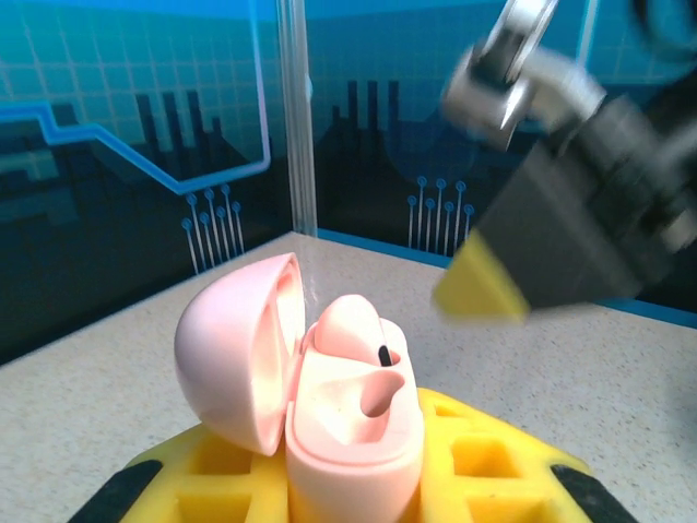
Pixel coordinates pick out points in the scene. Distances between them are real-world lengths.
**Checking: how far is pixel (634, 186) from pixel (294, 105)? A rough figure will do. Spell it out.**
seventy-eight centimetres

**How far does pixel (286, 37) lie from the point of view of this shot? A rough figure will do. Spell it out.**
seventy-nine centimetres

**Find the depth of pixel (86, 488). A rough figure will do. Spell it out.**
thirty-six centimetres

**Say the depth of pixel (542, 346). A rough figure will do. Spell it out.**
fifty-three centimetres

